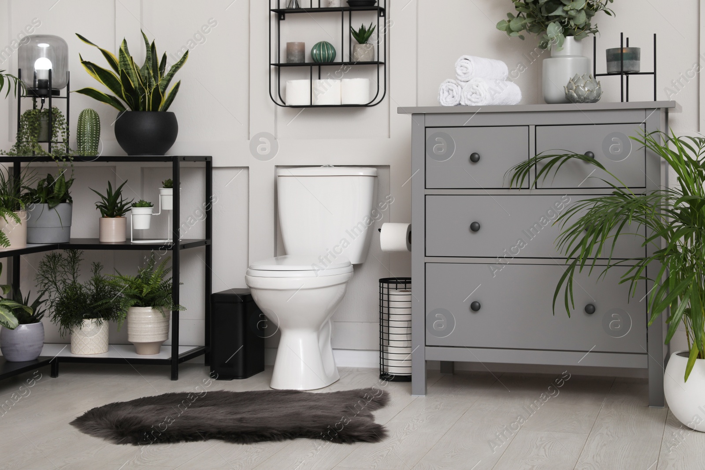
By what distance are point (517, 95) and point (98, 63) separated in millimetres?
1871

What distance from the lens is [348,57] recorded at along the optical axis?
2.90 metres

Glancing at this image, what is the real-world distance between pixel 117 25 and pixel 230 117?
26.2 inches

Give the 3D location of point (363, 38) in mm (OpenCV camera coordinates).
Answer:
(45, -792, 2799)

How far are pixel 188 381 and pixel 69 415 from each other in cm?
52

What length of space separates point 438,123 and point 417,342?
761 mm

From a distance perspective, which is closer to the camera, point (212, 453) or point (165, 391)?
point (212, 453)

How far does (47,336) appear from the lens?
10.4ft

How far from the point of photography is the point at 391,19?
2852mm

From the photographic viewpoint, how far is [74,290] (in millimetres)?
2799

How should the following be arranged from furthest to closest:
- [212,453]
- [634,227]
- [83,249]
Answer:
[83,249] > [634,227] > [212,453]

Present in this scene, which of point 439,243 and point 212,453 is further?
point 439,243

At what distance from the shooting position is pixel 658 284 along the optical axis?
6.30 ft

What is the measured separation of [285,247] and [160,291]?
0.53 m

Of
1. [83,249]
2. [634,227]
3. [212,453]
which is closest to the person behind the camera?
[212,453]

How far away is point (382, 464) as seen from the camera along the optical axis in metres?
1.76

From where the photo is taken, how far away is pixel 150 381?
267 cm

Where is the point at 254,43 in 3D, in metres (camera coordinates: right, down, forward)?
(-0.42, -0.82, 2.98)

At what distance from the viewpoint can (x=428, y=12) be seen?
2.82 m

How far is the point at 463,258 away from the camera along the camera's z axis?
2.38m

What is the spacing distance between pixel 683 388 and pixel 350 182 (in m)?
1.36

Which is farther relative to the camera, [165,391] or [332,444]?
[165,391]

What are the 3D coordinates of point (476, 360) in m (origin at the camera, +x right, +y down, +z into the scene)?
(0.43, 0.43, 2.38)
